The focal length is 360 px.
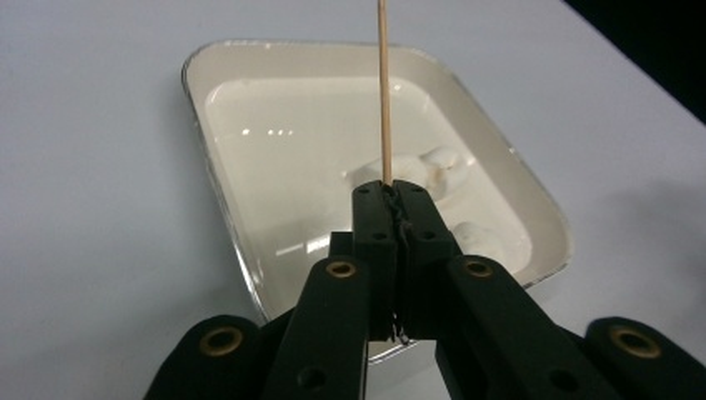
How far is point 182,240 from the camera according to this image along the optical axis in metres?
0.127

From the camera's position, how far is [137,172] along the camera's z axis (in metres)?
0.136

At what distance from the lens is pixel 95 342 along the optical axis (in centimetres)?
10.3

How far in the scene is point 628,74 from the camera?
376mm

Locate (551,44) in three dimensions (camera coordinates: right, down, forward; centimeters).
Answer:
(19.6, -15.4, 35.3)

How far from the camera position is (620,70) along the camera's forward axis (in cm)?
37.4

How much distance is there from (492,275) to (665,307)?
187 mm

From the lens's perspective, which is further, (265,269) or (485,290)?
(265,269)

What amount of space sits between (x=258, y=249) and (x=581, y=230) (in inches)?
7.01

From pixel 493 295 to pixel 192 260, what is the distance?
0.101 m

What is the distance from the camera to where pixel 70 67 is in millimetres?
154

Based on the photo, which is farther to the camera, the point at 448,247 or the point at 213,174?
the point at 213,174

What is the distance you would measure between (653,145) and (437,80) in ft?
0.703

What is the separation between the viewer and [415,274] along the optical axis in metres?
0.076

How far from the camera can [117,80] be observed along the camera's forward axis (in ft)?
0.519

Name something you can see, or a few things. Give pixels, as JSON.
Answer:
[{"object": "wooden skewer", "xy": [383, 92]}]

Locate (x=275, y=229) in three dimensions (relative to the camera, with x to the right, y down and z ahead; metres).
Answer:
(-0.030, 0.011, 0.140)

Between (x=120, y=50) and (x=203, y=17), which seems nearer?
(x=120, y=50)
